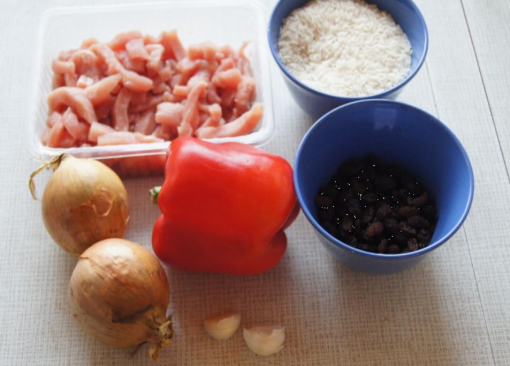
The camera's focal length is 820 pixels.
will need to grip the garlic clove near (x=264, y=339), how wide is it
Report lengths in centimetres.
1.9 cm
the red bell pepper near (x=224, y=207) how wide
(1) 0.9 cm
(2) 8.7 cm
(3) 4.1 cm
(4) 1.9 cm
2
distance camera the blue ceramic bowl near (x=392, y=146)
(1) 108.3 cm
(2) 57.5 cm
2
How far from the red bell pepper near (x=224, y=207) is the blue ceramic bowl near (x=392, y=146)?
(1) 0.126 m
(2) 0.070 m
1
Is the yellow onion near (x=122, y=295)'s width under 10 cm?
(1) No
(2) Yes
2
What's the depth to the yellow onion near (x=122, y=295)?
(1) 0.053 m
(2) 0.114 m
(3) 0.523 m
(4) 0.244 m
3
